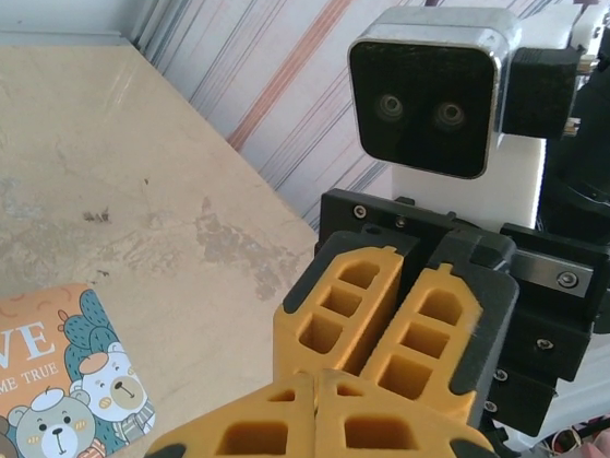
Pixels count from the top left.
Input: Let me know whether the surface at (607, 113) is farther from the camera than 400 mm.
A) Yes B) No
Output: B)
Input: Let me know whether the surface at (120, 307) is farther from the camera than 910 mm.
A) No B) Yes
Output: A)
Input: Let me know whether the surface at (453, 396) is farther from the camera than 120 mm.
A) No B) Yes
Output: A)
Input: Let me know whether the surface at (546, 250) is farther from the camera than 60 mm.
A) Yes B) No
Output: A)
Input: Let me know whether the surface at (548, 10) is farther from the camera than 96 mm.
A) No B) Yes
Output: B)
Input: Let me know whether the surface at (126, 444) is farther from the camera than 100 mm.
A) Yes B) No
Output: A)
